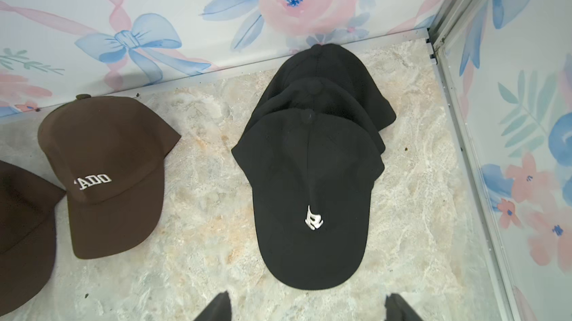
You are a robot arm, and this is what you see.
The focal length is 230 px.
The true width of the black cap located at 306,156 is 186 millimeters.
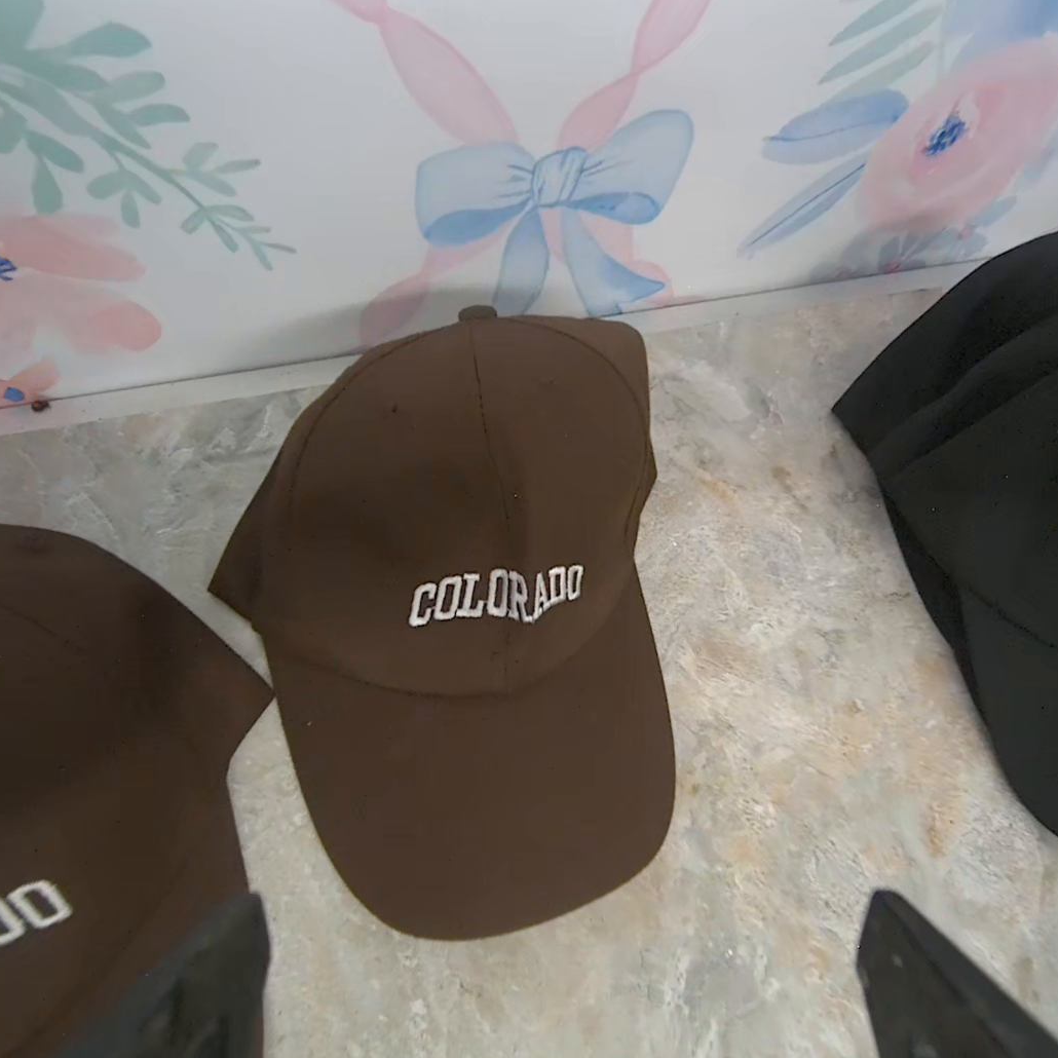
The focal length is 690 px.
The true width of the brown cap located at 426,569 is 163 millimeters.
